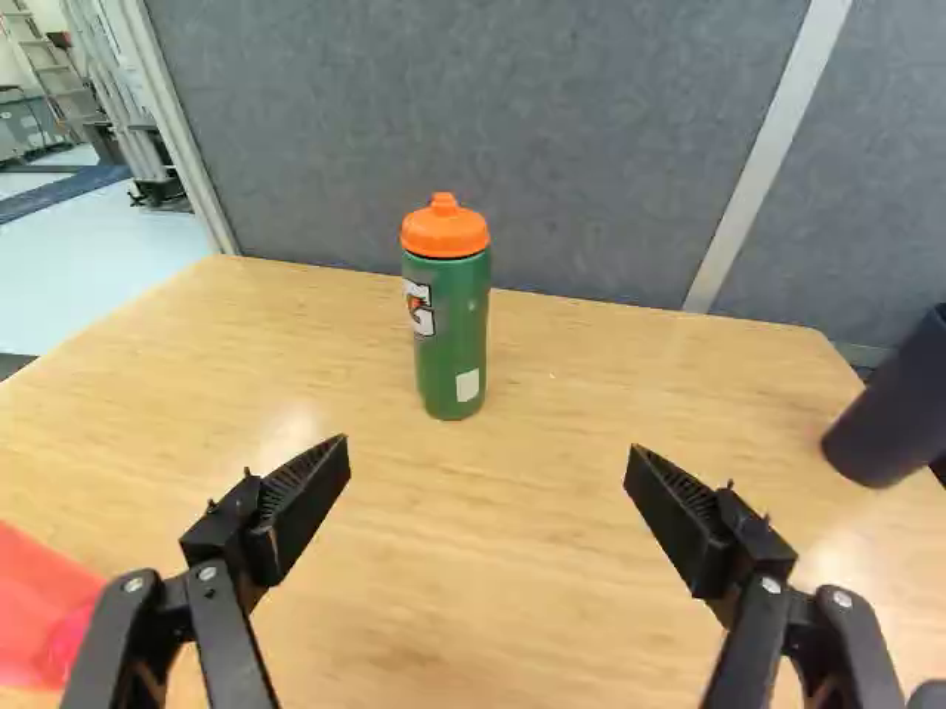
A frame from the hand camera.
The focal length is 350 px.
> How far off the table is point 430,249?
195 mm
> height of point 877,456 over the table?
42 mm
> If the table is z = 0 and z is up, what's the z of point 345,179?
143 mm
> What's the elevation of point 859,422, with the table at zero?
56 mm
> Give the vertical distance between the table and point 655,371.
0 mm
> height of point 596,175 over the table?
177 mm
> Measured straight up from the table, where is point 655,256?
71 mm
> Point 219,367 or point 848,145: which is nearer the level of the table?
point 219,367
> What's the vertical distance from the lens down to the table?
309 mm
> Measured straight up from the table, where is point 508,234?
80 mm
